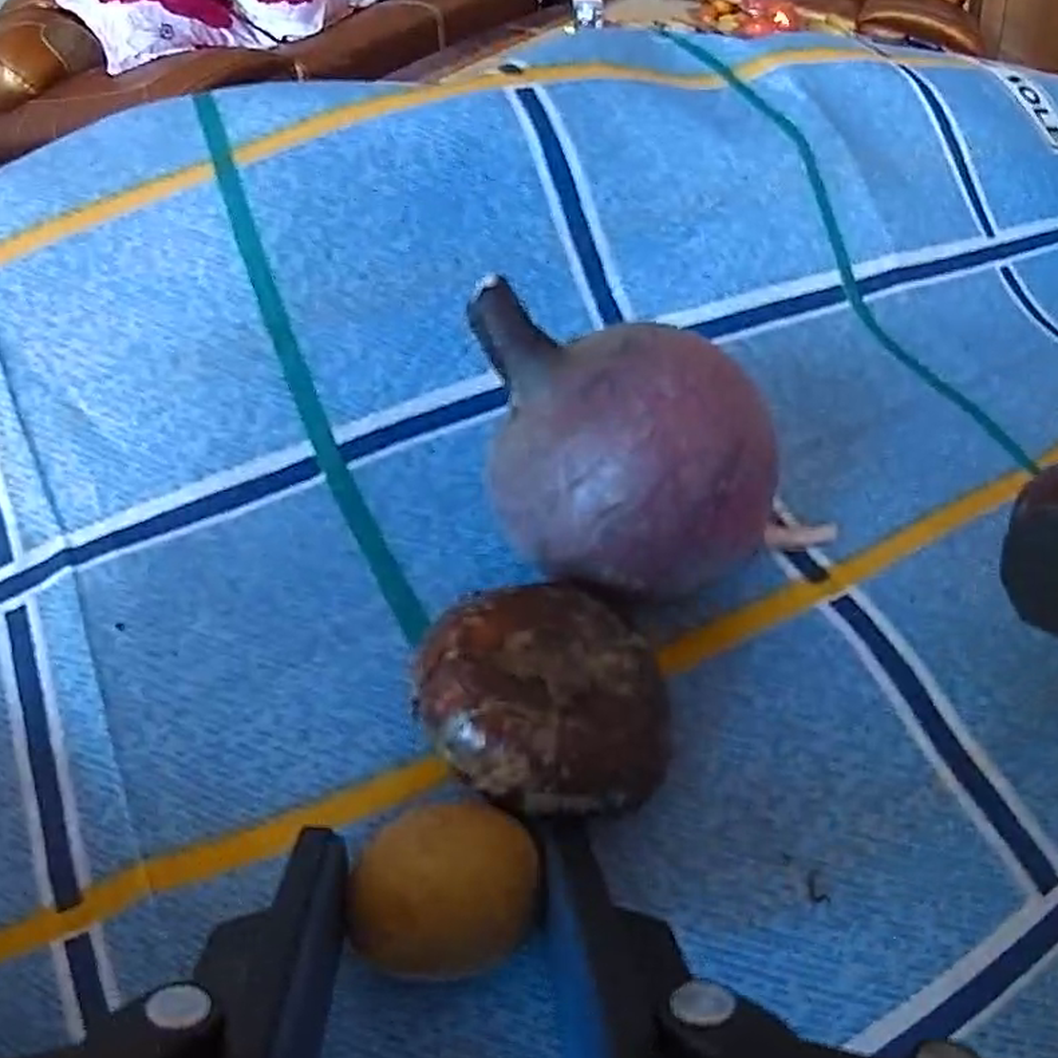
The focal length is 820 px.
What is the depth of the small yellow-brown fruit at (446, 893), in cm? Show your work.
Physical span ≈ 2.5 cm
Edge pixels: (446, 802), (446, 979)
Span in pixels = 979 − 802 = 177 px
Depth = focal length × physical span / span in pixels = 820 × 2.5 / 177 = 11.6 cm
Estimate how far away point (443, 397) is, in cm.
18.3
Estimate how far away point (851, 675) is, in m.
0.14
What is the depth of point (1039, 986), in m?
0.10
